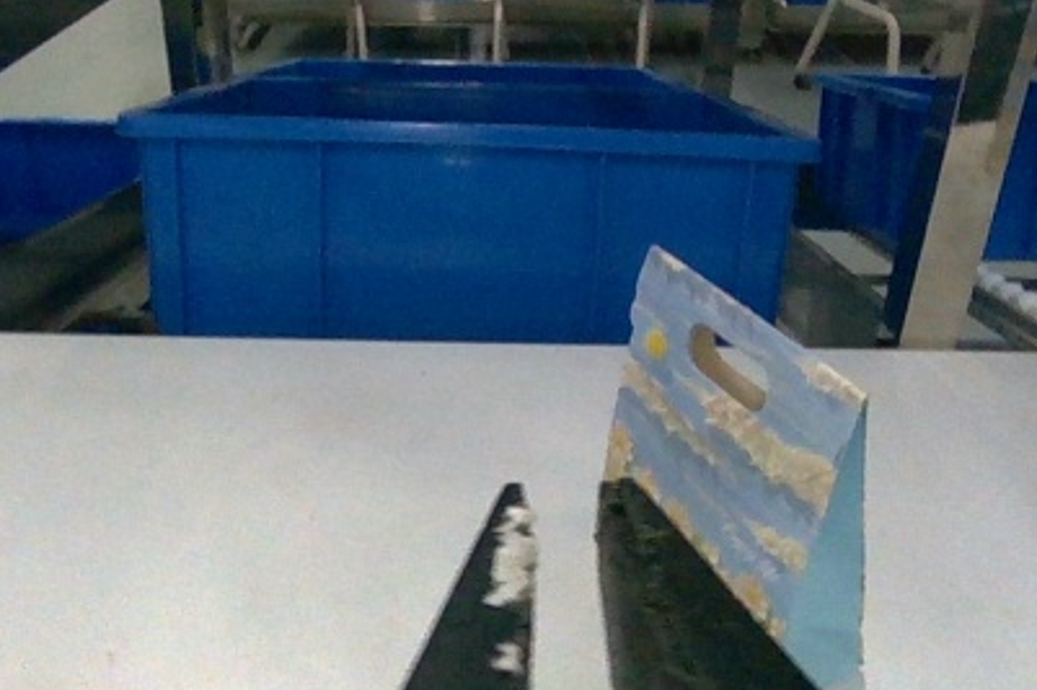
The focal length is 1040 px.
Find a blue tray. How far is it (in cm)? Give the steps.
Position in the image: (311, 184)
Edges: (147, 195), (790, 209)
Size in the image = √((790 − 147)² + (209 − 195)²) = 643 px
Actual size ≈ 44.6 cm
Distance = focal length × actual size ÷ size in the image = 1040 × 44.6 ÷ 643 = 72.1 cm
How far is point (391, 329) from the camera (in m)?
0.74
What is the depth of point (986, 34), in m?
0.58
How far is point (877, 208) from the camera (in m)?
1.17
